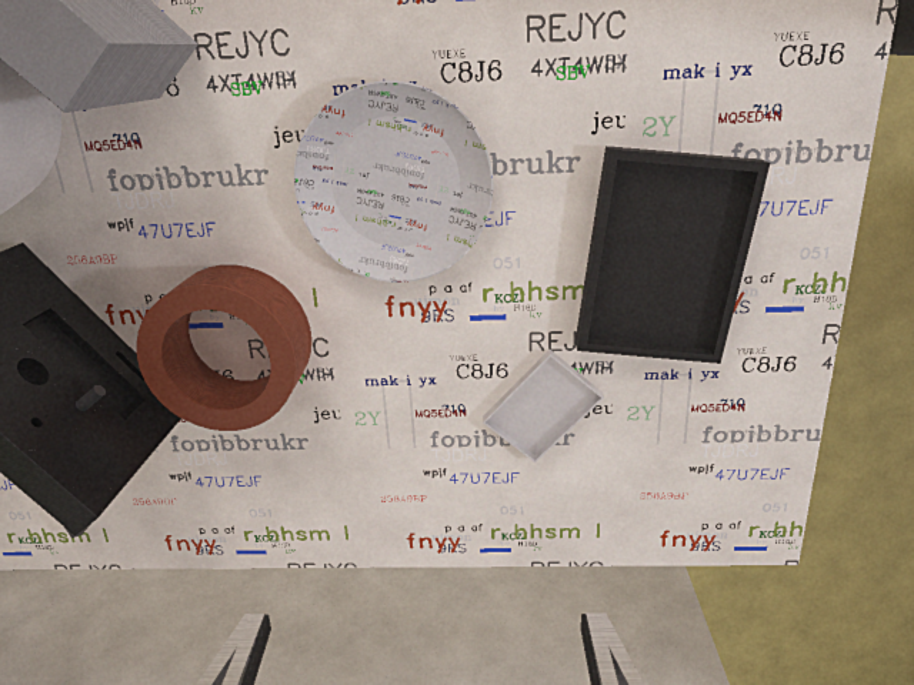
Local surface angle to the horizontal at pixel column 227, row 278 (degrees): 90
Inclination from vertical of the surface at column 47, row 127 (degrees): 11
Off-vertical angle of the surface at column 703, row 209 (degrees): 90
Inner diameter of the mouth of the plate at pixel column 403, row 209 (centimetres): 13.0
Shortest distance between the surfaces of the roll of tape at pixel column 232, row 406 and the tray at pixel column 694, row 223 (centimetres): 19.6
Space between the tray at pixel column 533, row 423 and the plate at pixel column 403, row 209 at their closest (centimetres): 9.8
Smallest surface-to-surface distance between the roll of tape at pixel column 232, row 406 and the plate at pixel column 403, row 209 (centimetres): 4.7
